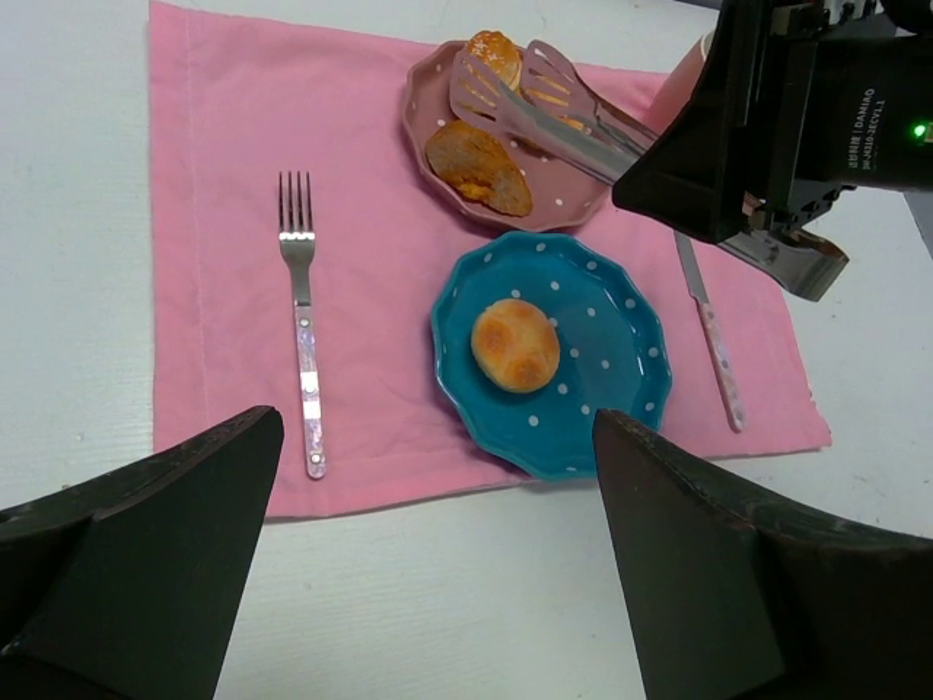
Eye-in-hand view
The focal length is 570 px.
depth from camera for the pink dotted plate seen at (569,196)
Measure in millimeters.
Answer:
497
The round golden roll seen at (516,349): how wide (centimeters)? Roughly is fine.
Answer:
7
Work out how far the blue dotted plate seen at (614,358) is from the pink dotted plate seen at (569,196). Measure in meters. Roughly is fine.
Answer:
0.15
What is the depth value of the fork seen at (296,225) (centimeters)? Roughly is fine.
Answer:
41
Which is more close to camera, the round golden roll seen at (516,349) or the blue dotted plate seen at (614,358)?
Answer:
round golden roll
